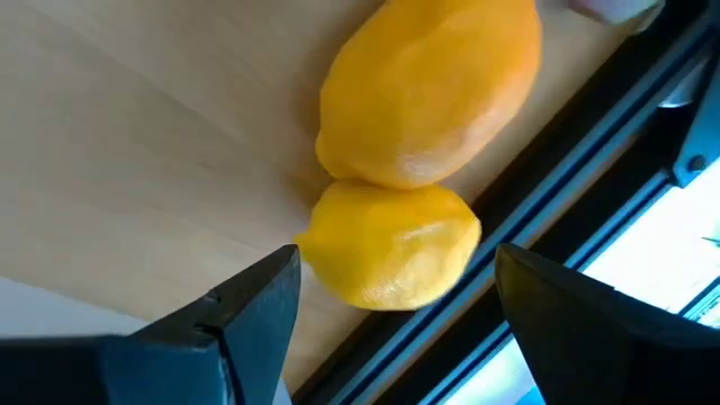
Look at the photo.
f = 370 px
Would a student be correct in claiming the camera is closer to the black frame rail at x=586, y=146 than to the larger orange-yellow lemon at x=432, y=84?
No
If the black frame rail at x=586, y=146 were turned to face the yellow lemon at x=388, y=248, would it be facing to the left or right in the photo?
Left
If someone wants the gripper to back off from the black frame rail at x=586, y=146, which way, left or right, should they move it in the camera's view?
Left
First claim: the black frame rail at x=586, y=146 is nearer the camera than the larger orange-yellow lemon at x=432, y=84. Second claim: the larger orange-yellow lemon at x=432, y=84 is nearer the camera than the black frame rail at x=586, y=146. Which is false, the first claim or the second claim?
The first claim
